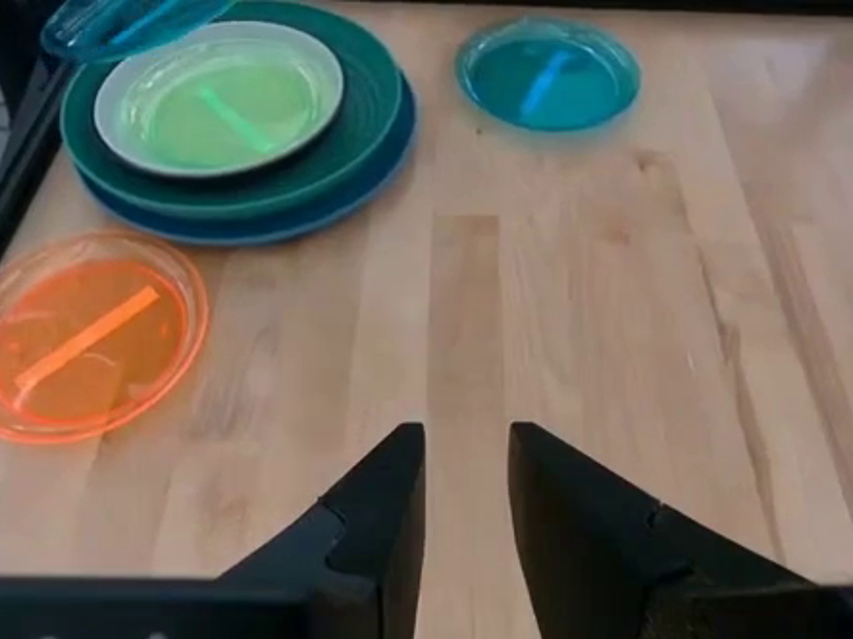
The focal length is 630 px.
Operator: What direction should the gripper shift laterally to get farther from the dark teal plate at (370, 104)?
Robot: right
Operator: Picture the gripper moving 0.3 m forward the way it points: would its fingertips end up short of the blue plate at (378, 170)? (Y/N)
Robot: Y
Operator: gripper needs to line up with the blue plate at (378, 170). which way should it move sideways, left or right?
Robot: left
